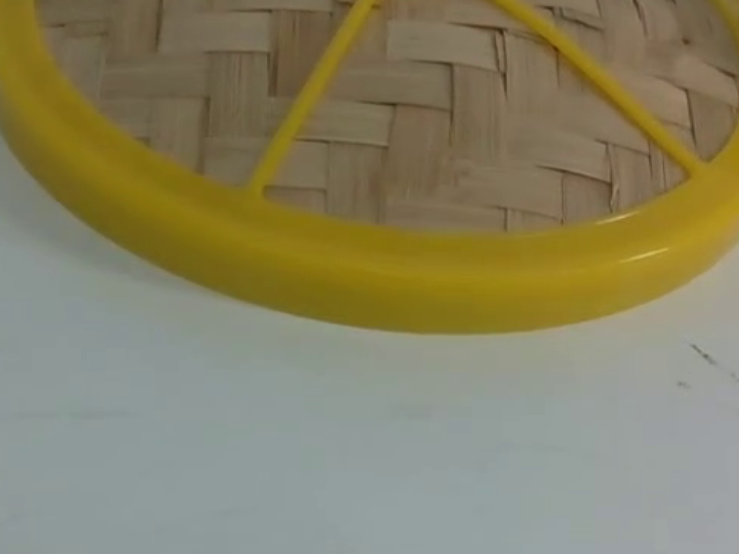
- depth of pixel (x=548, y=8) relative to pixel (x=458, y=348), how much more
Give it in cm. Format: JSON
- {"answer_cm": 5.7}
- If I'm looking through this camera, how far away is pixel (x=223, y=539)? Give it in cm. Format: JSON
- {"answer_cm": 25.2}
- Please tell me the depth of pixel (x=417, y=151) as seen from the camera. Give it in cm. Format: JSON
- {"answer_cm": 31.9}
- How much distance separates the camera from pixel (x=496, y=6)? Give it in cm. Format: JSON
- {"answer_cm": 35.5}
